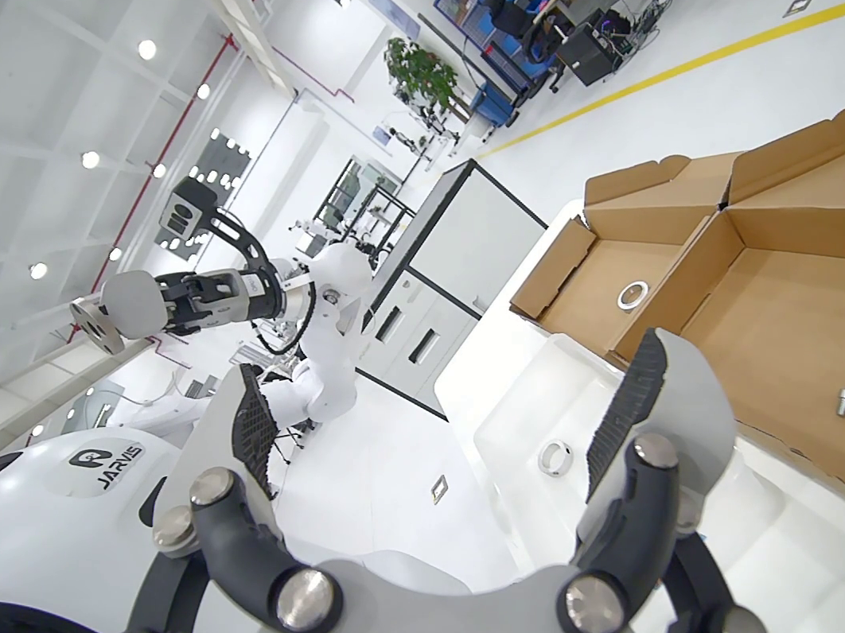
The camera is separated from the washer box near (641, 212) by 57.8 cm.
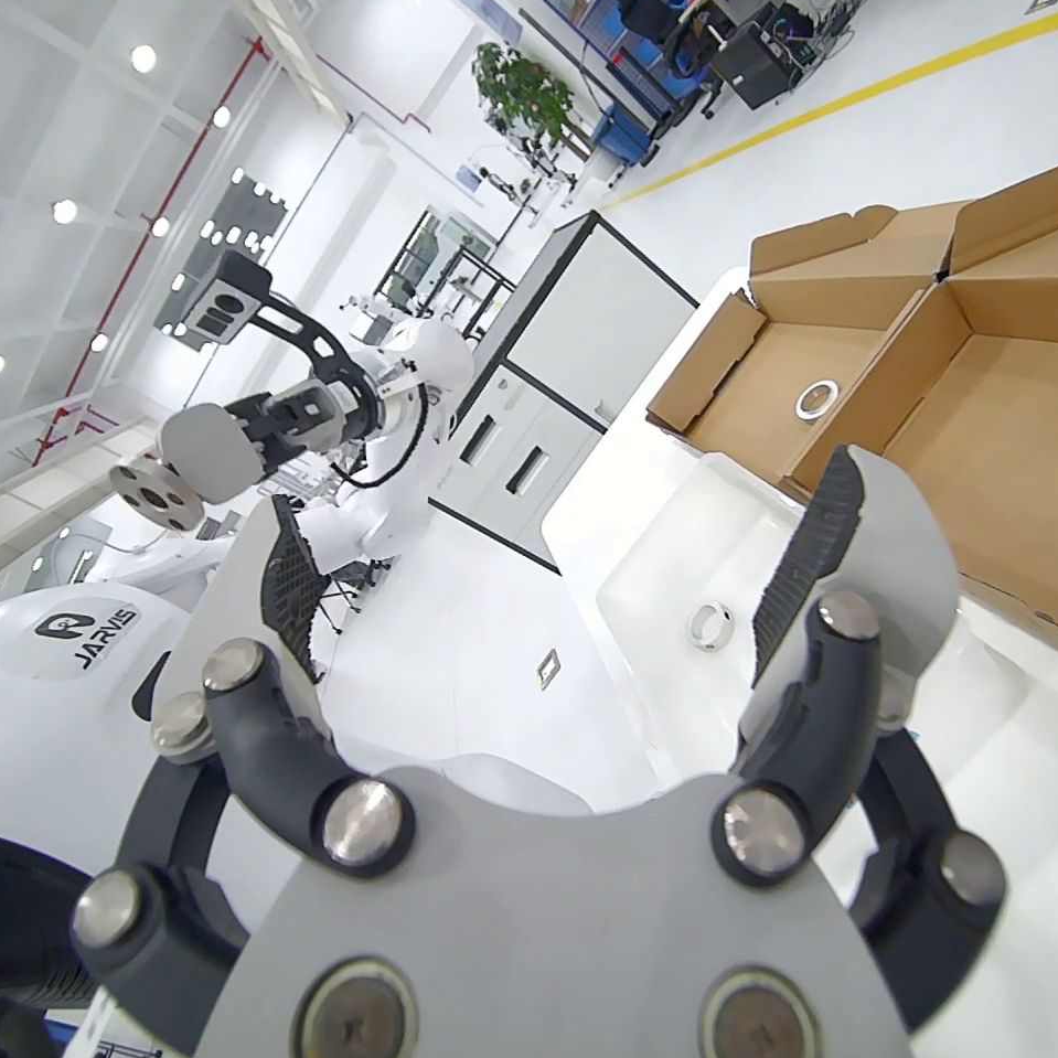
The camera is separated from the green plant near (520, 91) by 489.9 cm.
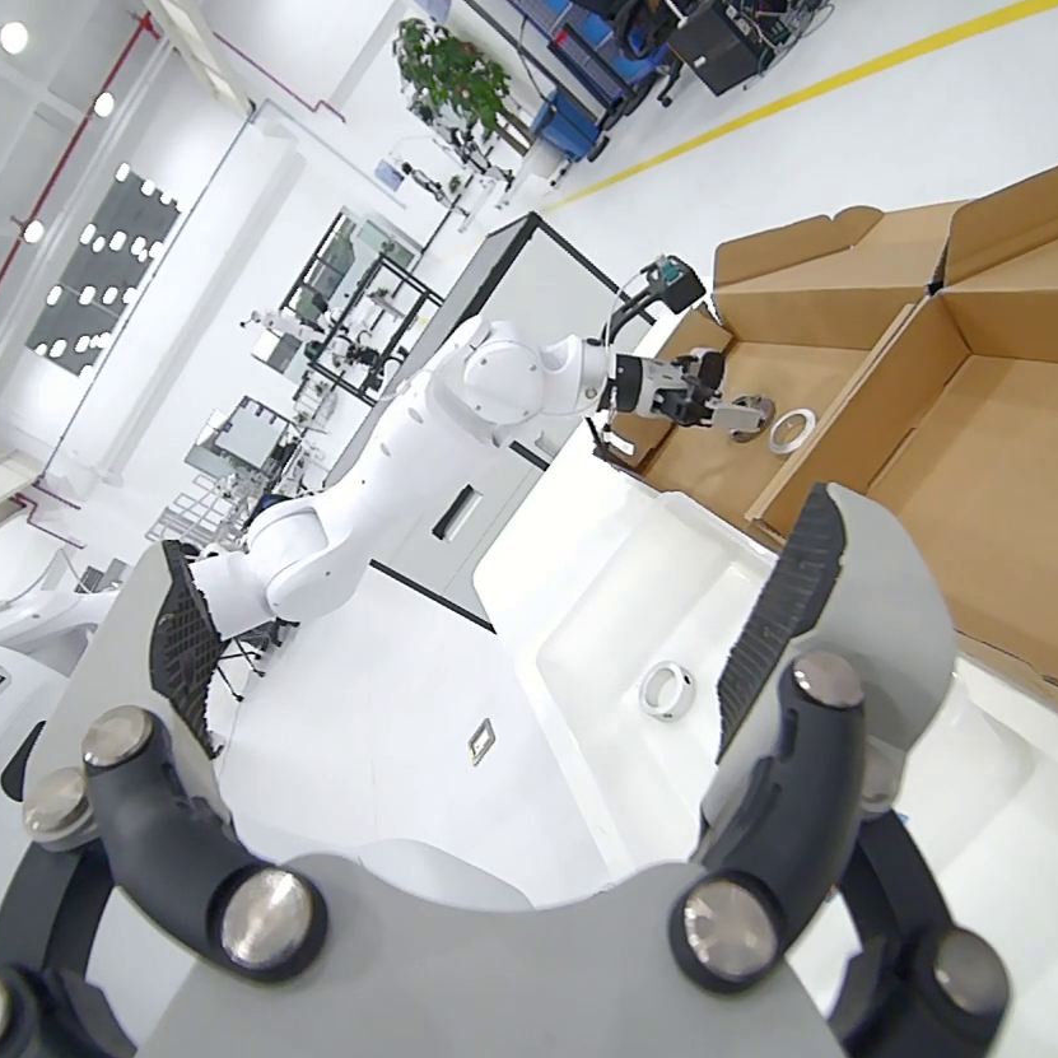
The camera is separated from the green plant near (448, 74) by 490.6 cm.
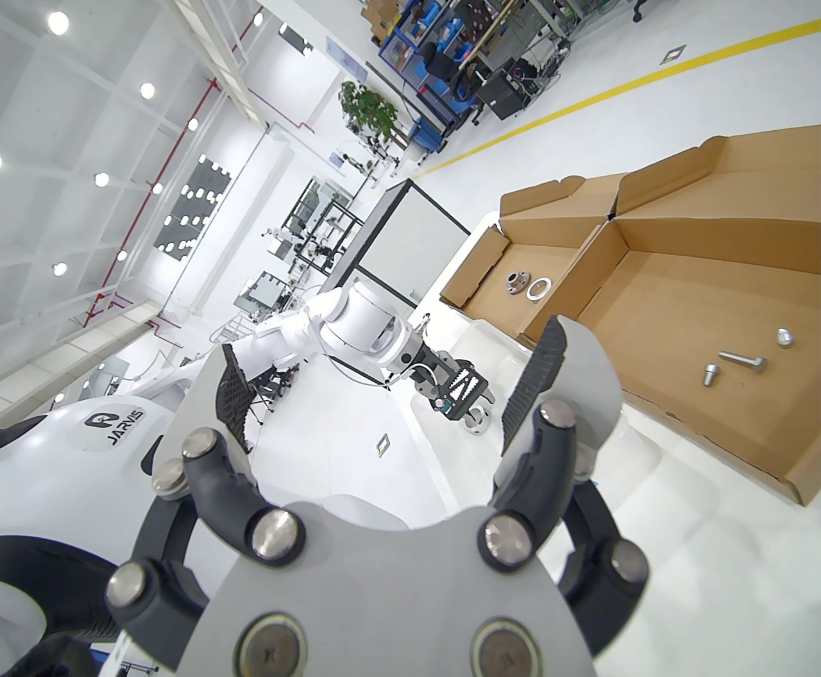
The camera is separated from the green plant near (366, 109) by 490.1 cm.
